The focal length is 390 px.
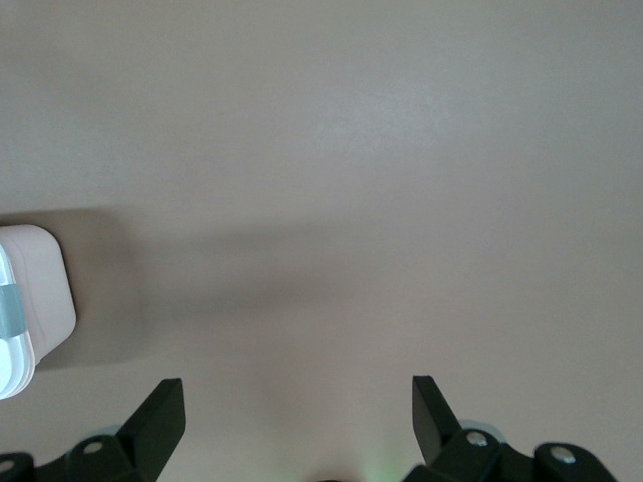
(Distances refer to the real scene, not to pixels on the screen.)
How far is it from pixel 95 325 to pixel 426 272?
1.770 feet

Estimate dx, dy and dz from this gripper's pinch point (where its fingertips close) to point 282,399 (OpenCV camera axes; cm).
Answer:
(-5.8, 20.4, 48.9)

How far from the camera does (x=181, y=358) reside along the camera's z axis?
0.640 m

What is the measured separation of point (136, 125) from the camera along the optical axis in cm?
56.6

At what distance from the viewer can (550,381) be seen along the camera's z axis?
0.635m

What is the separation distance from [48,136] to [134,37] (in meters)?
0.194

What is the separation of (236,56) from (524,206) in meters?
0.473

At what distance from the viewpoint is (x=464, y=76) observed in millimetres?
543

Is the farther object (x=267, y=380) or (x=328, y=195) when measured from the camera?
(x=267, y=380)

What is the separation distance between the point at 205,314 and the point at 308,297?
0.556ft

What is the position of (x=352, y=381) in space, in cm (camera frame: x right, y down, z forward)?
(4.7, 23.0, 64.4)

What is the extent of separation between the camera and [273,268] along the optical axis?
606mm

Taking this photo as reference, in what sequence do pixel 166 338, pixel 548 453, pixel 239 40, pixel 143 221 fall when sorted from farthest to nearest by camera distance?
pixel 166 338 → pixel 143 221 → pixel 239 40 → pixel 548 453

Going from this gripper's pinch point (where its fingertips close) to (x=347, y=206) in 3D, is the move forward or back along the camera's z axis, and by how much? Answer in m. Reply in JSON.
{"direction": "forward", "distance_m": 0.421}

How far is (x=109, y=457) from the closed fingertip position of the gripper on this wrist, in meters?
0.078

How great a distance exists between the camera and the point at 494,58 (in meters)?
0.537

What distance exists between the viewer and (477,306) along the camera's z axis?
0.612 meters

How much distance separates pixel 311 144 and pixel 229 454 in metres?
0.547

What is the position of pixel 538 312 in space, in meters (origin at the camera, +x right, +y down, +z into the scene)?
(0.339, 0.111, 0.612)

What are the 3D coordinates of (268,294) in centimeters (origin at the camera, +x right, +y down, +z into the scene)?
(-8.7, 8.2, 61.5)

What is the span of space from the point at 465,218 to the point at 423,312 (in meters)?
0.161

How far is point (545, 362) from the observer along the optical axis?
0.629m

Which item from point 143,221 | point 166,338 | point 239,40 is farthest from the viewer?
point 166,338

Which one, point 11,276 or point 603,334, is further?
point 603,334

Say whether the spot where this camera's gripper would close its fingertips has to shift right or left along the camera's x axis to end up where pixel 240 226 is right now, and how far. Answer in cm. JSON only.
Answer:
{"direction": "left", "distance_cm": 11.6}

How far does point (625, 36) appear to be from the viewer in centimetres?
52.7

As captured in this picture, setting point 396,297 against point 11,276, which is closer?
point 11,276
